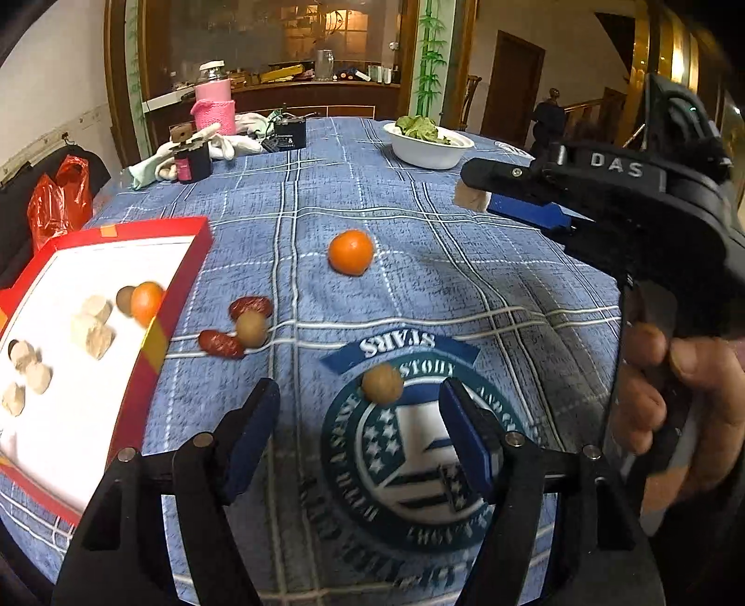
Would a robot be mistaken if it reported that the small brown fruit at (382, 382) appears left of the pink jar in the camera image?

yes

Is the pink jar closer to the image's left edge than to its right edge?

yes

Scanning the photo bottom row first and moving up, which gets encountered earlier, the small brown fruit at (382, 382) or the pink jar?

the small brown fruit

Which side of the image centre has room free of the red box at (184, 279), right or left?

right

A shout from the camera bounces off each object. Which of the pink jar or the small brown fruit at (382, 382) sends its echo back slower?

the pink jar

